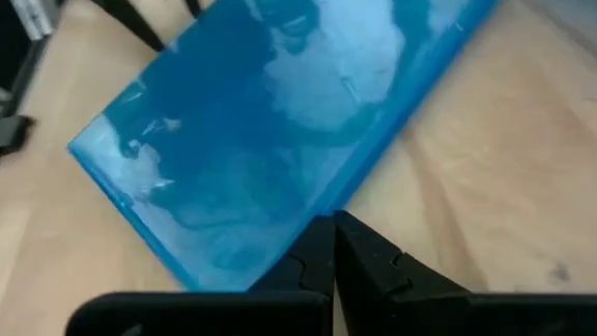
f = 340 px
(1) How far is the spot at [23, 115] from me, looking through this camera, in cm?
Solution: Approximately 20.1 cm
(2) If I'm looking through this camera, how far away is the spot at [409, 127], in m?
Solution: Approximately 0.116 m
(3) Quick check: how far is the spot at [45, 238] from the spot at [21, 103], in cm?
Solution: Approximately 12.5 cm
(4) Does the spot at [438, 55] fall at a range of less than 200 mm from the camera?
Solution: Yep
